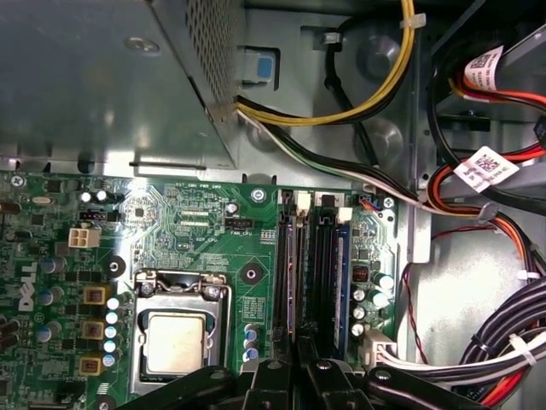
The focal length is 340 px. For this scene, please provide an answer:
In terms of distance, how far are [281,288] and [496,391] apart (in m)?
0.102

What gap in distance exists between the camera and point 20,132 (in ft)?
0.441

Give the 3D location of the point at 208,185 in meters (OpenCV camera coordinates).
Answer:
(-0.035, -0.013, 0.189)

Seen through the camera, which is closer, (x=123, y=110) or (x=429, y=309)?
(x=123, y=110)

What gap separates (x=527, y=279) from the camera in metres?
0.149

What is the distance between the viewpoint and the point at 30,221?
0.185 m

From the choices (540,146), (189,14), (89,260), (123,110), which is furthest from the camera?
(89,260)

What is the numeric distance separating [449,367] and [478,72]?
12.3 centimetres

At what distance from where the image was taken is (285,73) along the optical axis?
0.204 meters

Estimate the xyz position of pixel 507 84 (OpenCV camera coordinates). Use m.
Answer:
(0.105, -0.056, 0.149)

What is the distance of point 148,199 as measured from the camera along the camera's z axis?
0.187m

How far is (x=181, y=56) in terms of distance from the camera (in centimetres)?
6.6

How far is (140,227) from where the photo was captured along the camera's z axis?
18.6cm

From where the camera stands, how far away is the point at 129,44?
2.39 inches

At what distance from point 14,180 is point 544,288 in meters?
0.262

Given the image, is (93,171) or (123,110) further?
(93,171)

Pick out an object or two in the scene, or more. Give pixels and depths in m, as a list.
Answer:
- processor socket [176, 337]: 0.178 m

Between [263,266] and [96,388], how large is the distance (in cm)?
11.2
